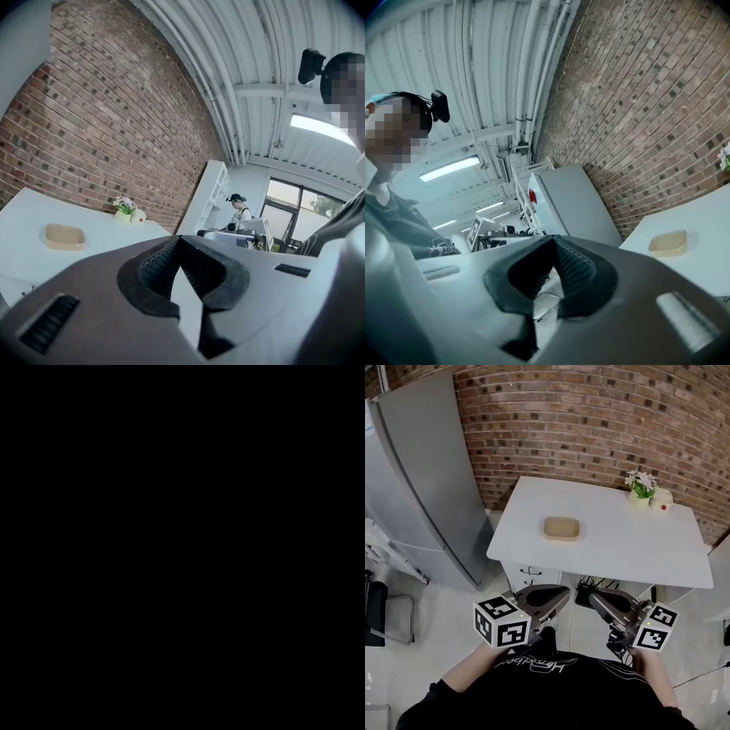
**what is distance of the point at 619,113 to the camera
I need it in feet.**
2.1 feet

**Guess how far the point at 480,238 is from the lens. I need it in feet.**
0.6 feet

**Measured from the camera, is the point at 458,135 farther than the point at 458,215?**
no

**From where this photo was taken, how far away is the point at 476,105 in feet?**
4.3 feet

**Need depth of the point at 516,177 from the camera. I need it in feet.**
5.0 feet

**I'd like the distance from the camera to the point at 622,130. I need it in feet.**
2.2 feet

